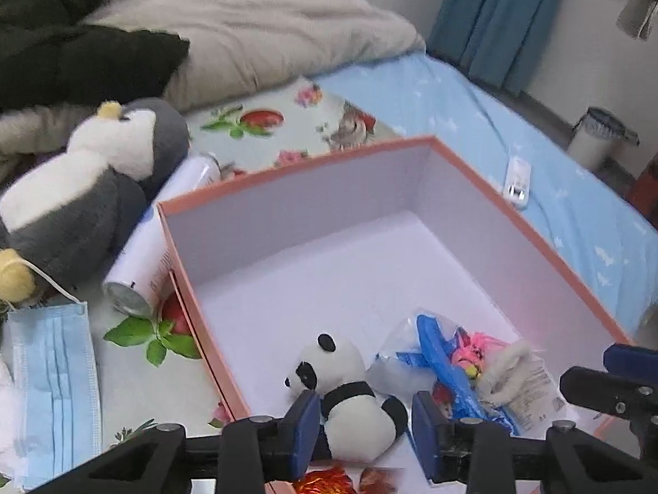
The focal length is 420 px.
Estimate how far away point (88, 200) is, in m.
0.34
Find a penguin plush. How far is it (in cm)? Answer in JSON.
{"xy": [78, 206], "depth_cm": 32.5}
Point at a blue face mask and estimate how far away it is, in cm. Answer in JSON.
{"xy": [56, 375], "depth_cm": 31.4}
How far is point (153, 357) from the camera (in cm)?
36.8
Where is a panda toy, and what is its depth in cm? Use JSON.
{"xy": [360, 428], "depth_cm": 32.0}
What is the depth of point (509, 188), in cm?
61.3
